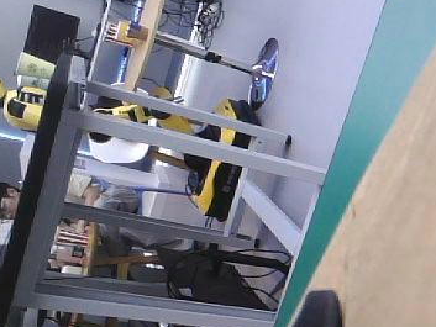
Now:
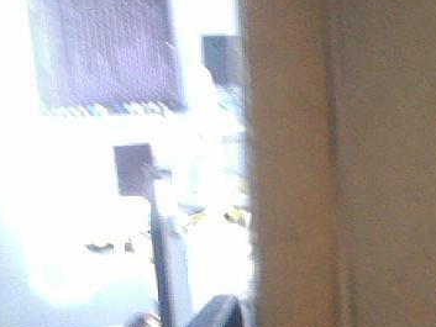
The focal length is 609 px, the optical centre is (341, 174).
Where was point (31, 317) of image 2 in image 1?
out of view
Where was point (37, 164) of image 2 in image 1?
out of view
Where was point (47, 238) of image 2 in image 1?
out of view
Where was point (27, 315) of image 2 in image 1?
out of view
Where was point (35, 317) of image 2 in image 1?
out of view
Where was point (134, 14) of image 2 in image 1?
out of view
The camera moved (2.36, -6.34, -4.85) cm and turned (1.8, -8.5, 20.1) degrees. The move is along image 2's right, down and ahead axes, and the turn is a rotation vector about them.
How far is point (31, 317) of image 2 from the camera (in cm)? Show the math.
Match in image 1: out of view, so can't triangulate
Estimated depth: about 275.5 cm
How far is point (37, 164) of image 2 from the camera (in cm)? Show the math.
Match in image 1: out of view, so can't triangulate
Estimated depth: about 265.6 cm
